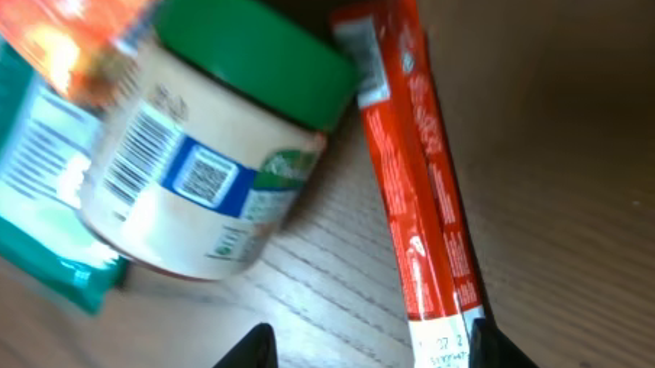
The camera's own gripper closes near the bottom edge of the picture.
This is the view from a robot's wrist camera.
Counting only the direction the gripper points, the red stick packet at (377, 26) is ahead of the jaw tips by 12.0 cm.
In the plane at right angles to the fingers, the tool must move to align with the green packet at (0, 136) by 15.8 cm left and 0.9 cm up.
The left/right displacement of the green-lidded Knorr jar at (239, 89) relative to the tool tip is 3.5 cm left.
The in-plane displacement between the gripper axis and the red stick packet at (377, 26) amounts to 0.4 cm right and 5.3 cm up.
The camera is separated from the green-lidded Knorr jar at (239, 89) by 13.0 cm.
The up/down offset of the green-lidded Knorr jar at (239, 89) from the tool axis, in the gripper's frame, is 4.3 cm up.
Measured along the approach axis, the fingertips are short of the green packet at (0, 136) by 11.9 cm.
